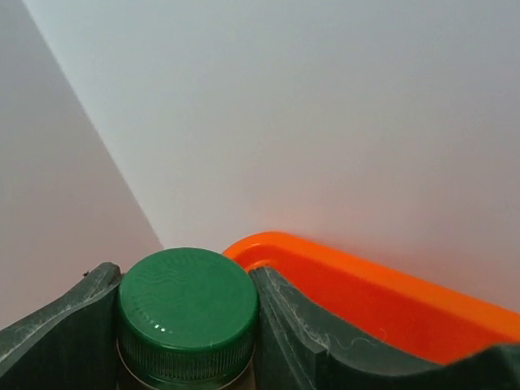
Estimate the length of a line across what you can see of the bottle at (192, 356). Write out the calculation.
Actual size ≈ 3.4 cm
Opposite edges: (120, 356), (251, 356)
Size in pixels = 251 − 120 = 131 px
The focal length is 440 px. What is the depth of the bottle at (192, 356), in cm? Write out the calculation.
Depth = focal length × actual size ÷ size in pixels = 440 × 3.4 ÷ 131 = 11.4 cm
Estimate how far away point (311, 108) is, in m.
0.302
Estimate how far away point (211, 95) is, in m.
0.357
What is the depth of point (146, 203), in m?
0.534
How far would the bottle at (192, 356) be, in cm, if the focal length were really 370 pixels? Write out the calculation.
Depth = focal length × actual size ÷ size in pixels = 370 × 3.4 ÷ 131 = 9.6 cm
